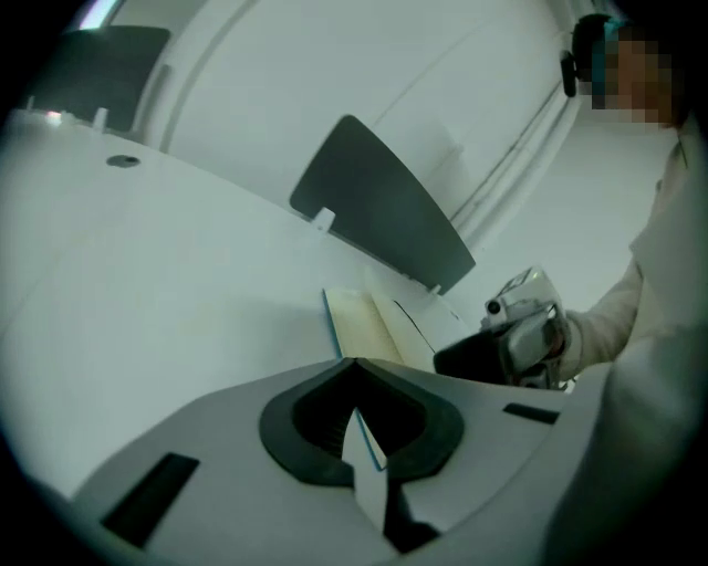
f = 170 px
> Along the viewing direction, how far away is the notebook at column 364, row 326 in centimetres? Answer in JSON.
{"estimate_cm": 27.0}
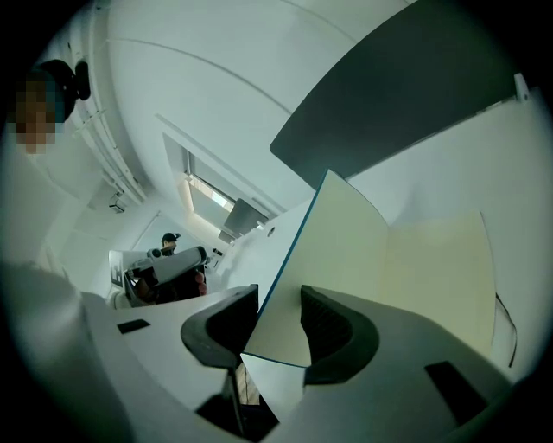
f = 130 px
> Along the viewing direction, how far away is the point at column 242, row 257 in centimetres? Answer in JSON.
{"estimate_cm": 92.5}
